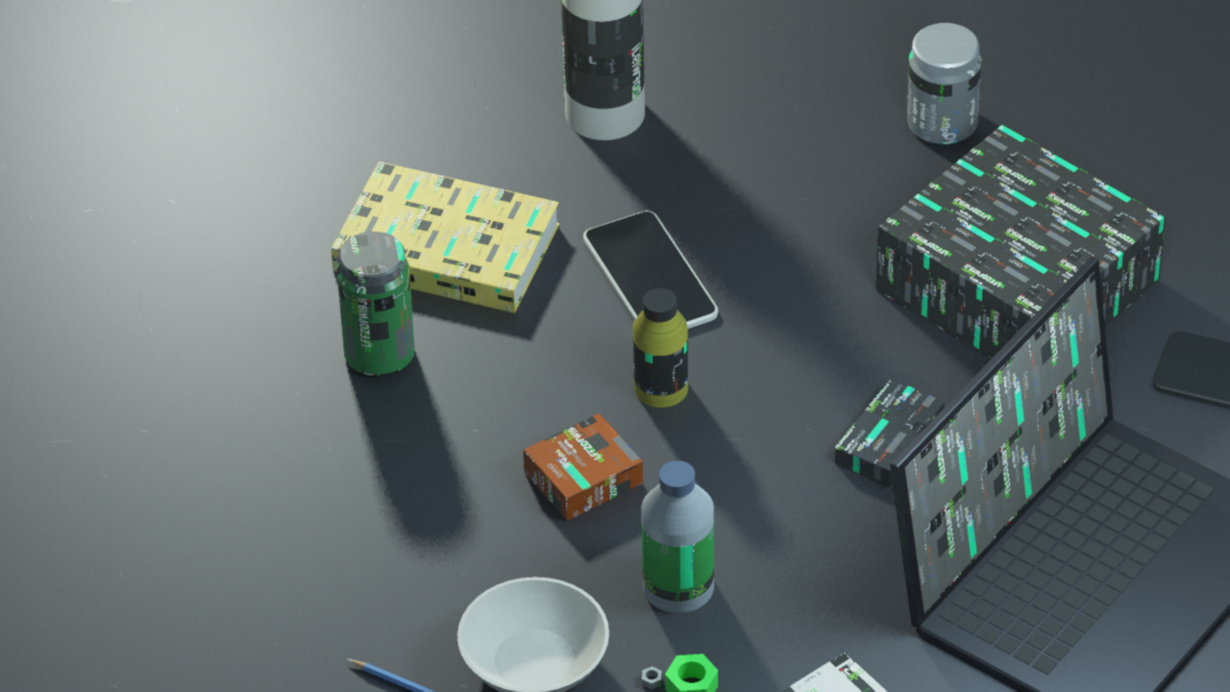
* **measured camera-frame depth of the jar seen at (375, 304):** 13.1 feet.
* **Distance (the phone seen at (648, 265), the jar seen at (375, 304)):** 1.0 feet.
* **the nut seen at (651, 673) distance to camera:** 12.5 feet.
